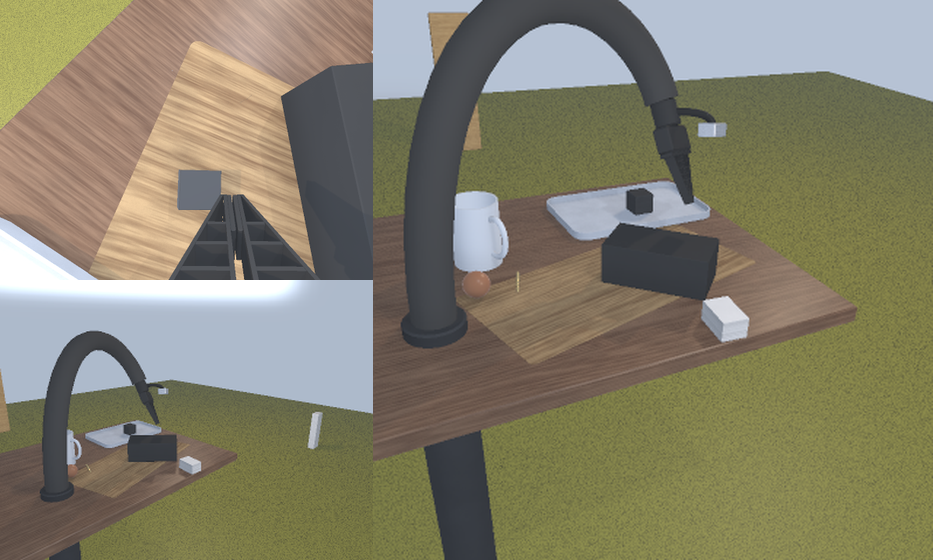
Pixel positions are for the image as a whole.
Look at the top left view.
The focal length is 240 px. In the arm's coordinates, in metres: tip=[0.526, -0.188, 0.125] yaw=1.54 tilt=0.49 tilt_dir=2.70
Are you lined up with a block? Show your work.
Block: pixel (198, 189)
Where the gripper would land: (205, 193)
Error right in the image ≈ -0.005 m
Error up in the image ≈ 0.003 m
Image right, in the arm's axes = (cos(yaw), sin(yaw)) = (cos(1.54), sin(1.54)) = (0.031, 1.000)
Image up, in the arm's axes = (-sin(yaw), cos(yaw)) = (-1.000, 0.031)
Move = error right · image right + error up · image up = -0.005 · (0.031, 1.000) + 0.003 · (-1.000, 0.031) = (-0.003, -0.005) m
Goal = tip + move = (0.526, -0.188) + (-0.003, -0.005) = (0.523, -0.193) m
Length of the move = √((-0.003)² + (-0.005)²) = 0.006 m
Lined up (within 0.02 m)? 0.006 < 0.02, so yes
